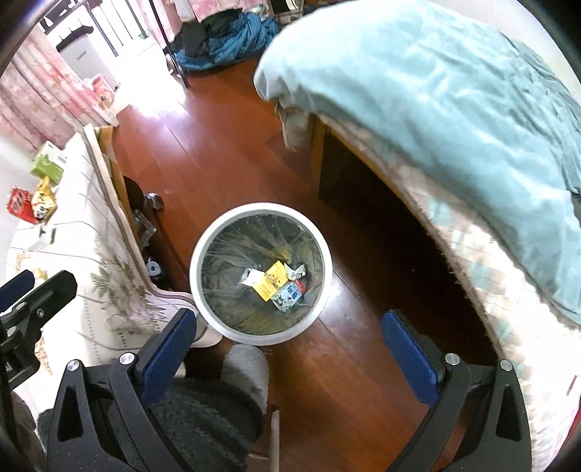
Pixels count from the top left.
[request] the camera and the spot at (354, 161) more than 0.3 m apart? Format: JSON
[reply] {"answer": true}
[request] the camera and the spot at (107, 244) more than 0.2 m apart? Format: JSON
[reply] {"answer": true}
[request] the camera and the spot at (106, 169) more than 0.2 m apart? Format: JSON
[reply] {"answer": true}
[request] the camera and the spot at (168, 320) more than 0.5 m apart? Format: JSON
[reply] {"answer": false}
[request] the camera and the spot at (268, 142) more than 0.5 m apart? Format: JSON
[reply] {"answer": true}
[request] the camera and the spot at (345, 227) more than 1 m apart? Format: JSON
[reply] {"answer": false}
